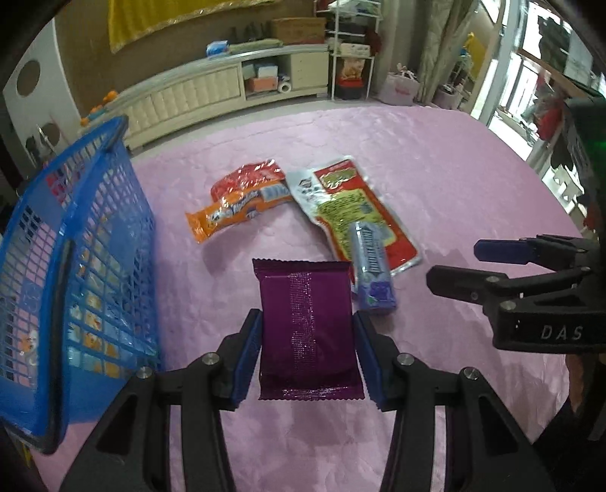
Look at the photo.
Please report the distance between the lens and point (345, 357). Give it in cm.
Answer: 10.7 cm
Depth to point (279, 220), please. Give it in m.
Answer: 0.232 m
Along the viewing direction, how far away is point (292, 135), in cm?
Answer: 32.1 cm
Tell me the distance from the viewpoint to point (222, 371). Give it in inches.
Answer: 2.8 in
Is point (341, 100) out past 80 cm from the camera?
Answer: yes
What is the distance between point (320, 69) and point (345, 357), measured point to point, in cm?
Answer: 166.4 cm
